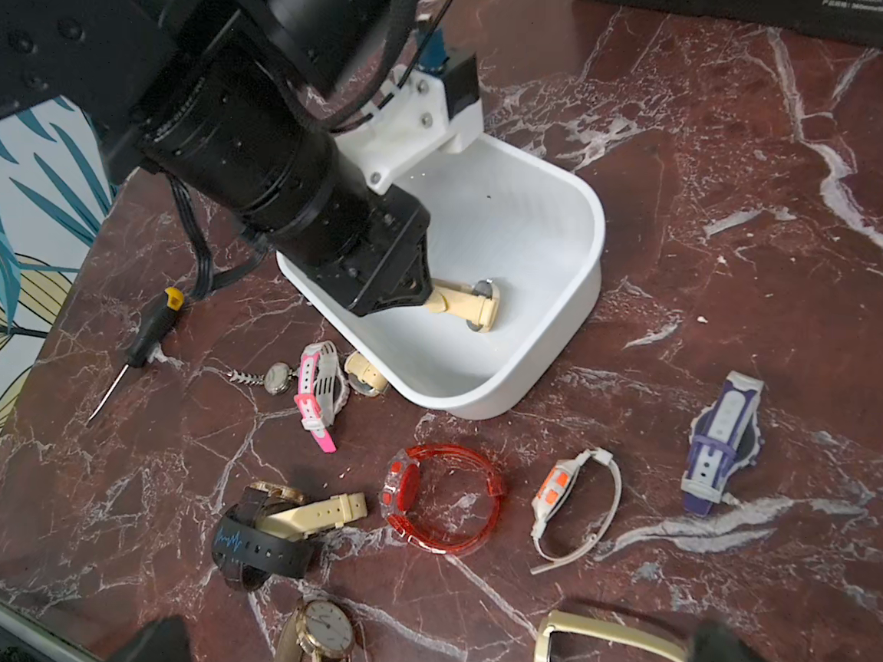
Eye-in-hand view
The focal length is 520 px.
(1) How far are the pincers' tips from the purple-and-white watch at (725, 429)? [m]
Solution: The gap is 0.217 meters.
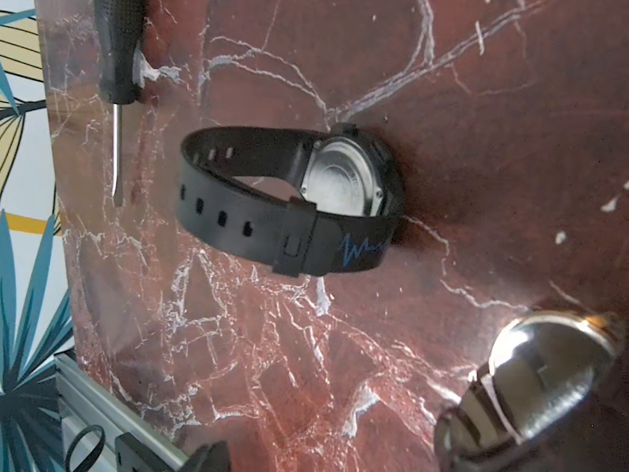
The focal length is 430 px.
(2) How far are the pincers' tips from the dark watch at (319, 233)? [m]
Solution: The gap is 0.057 meters.
